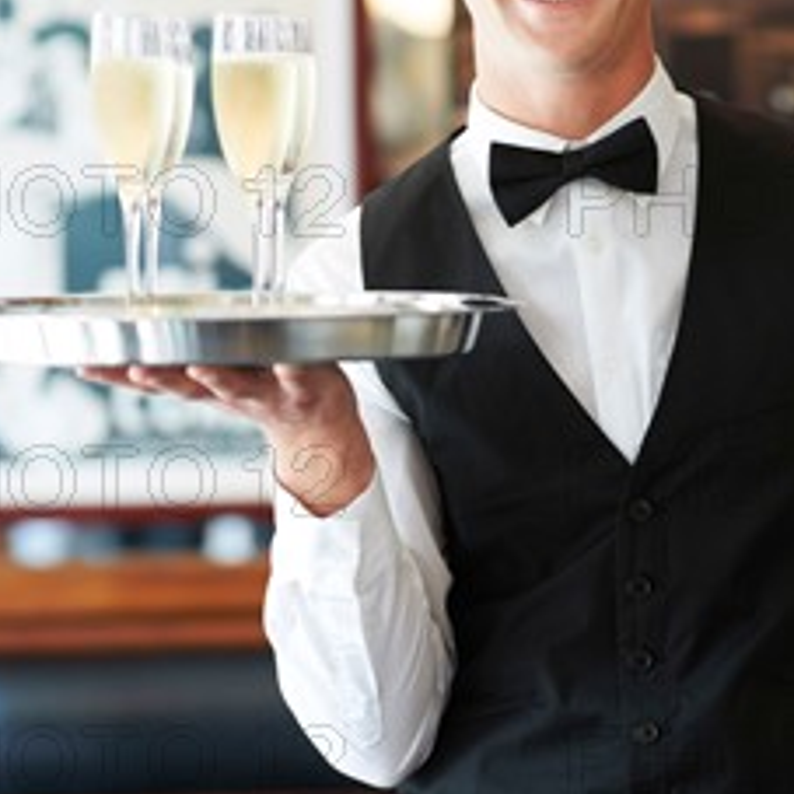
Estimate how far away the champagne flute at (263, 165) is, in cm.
238.4
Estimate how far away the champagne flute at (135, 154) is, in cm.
237.3
